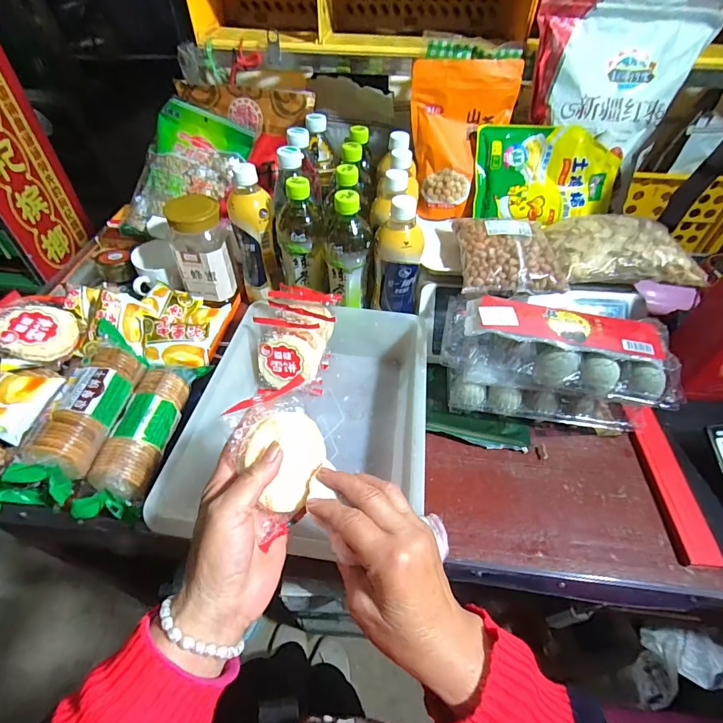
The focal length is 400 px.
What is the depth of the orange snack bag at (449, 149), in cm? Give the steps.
Edges: (463, 59), (463, 216)
Real size ≈ 23.9 cm
Apparent size = 216 - 59 = 157 px
Depth = focal length · real size / apparent size = 400 · 23.9 / 157 = 60.9 cm
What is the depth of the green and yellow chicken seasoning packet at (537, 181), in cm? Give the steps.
Edges: (474, 171), (619, 171)
Real size ≈ 22.0 cm
Apparent size = 619 - 474 = 145 px
Depth = focal length · real size / apparent size = 400 · 22.0 / 145 = 60.7 cm
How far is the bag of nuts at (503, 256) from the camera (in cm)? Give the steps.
Edges: (461, 275), (565, 276)
Real size ≈ 13.9 cm
Apparent size = √((565 - 461)² + (276 - 275)²) = 104 px
Depth = focal length · real size / apparent size = 400 · 13.9 / 104 = 53.5 cm
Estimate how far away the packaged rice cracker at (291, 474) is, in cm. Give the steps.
Edges: (236, 404), (281, 536)
Real size ≈ 10.7 cm
Apparent size = √((281 - 236)² + (536 - 404)²) = 139 px
Depth = focal length · real size / apparent size = 400 · 10.7 / 139 = 30.8 cm
